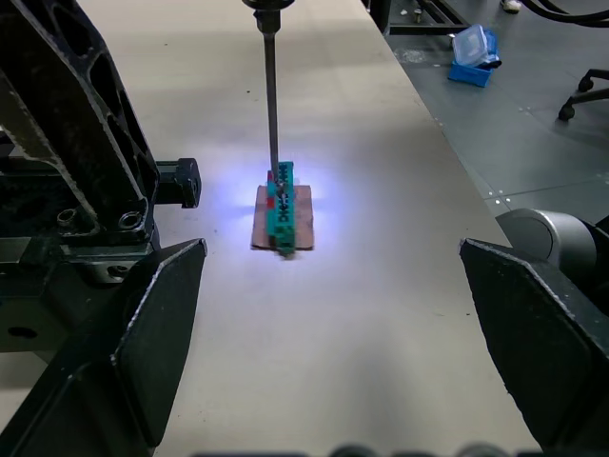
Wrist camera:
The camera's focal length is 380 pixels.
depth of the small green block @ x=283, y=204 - 6.5 in.
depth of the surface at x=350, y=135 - 8.7 in.
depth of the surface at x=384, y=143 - 8.5 in.
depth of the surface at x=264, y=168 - 7.8 in.
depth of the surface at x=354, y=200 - 7.2 in.
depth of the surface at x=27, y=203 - 3.9 in.
